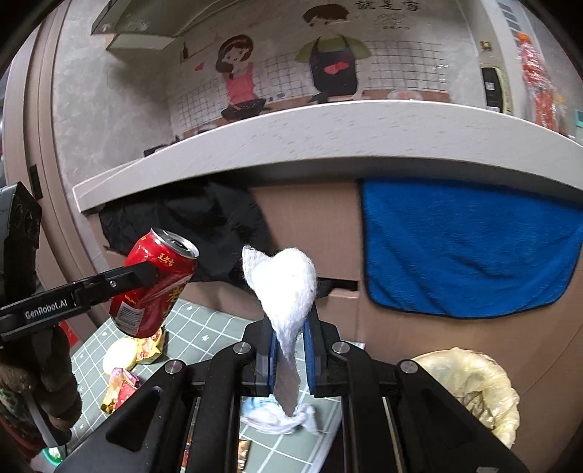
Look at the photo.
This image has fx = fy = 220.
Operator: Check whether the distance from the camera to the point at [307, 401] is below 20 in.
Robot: yes
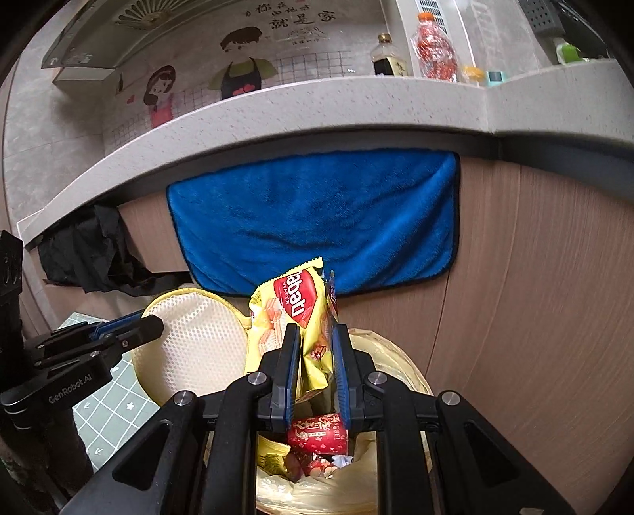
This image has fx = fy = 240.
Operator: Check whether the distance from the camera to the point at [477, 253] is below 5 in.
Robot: no
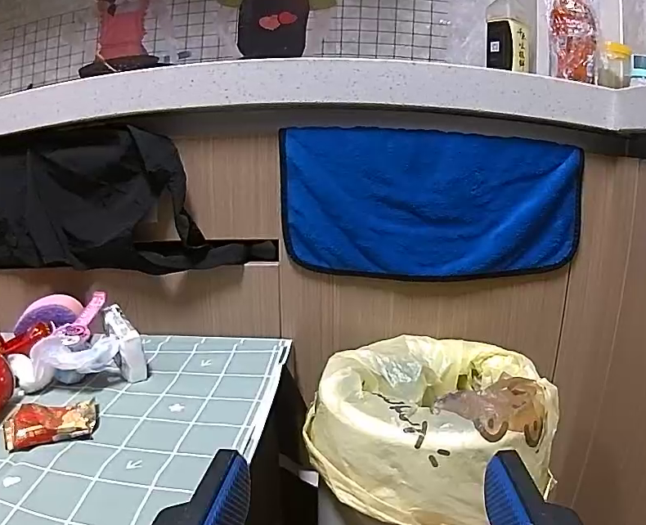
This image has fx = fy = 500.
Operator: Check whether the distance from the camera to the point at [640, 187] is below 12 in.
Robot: no
